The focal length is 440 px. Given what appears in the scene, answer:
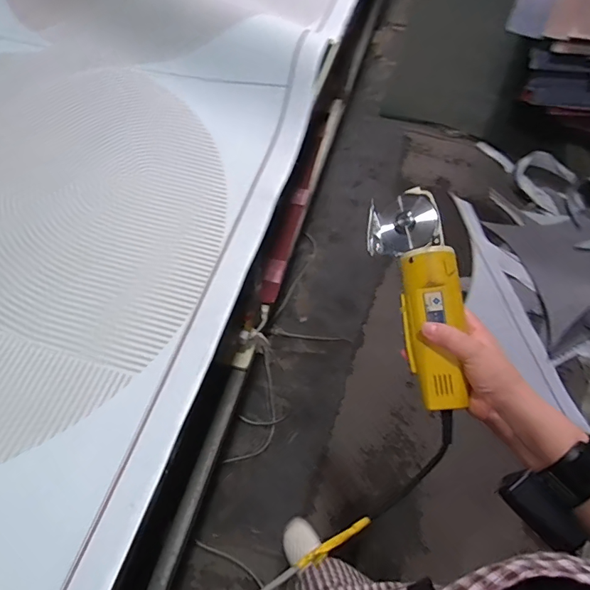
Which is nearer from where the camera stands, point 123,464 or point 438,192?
point 123,464

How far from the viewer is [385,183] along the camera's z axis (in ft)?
6.165

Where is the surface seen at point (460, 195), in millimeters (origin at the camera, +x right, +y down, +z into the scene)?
(687, -412, 1833)

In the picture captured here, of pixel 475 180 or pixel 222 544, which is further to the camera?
pixel 475 180

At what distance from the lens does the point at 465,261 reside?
170.7 cm

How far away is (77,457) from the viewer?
633mm

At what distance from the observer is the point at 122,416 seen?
661 mm

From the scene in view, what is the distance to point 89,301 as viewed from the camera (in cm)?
76.3

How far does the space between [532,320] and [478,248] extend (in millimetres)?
338

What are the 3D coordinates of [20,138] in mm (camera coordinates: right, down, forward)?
(-606, -346, 974)

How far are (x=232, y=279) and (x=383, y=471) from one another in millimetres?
862

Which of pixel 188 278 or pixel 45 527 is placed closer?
pixel 45 527

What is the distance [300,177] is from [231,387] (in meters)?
0.672

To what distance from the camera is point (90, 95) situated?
1.023 m

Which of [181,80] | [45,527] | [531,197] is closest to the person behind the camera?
[45,527]

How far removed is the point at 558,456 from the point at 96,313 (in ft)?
2.238

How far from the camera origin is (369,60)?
212.8 centimetres

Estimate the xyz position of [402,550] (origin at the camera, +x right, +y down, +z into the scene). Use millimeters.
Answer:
(296, 702, 1211)

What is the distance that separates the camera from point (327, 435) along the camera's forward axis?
4.438 feet

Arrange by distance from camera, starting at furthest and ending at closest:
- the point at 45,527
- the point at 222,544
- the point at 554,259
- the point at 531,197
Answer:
the point at 531,197
the point at 554,259
the point at 222,544
the point at 45,527

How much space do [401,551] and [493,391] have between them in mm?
1000

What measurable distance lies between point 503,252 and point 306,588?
143.2 centimetres

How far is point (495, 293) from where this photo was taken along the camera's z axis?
164.0 centimetres
